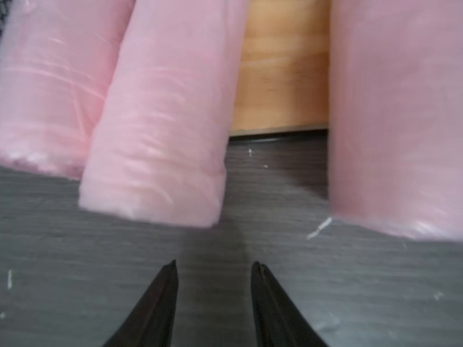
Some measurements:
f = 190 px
How far should the hand move laterally to line up with the pink roll seen at (407,140)?
Answer:
Right by 6.4 cm.
In the tool frame, what's the up-or-down component of the offset to the pink roll seen at (407,140) from the tool axis?
Answer:
Up by 6.7 cm.
